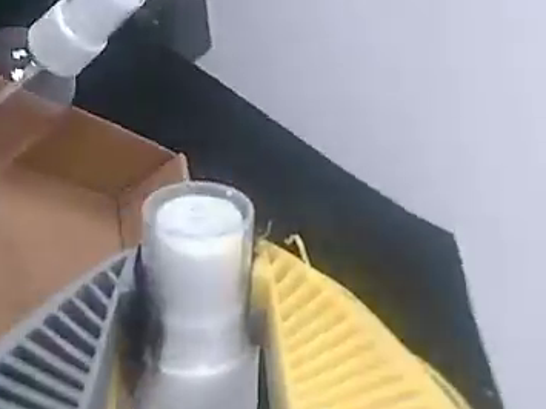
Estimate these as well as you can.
(1) Distance of point <331, 168> from the lens?
Solution: Close to 65.0 cm.
(2) What distance is point <520, 326> from the camera at?
Solution: It's roughly 70.5 cm from the lens.
(3) Where along the depth axis is point <114, 149>, counting from the camera?
Solution: That's 36.5 cm.
(4) Tell me the distance from the viewpoint to point <209, 129>.
Solution: It's roughly 52.3 cm from the lens.
(5) Find the depth of point <277, 142>.
Solution: 59.6 cm from the camera.
(6) If you measured straight from point <114, 149> to point <277, 142> with a ruler, what would you get?
Solution: Close to 24.9 cm.
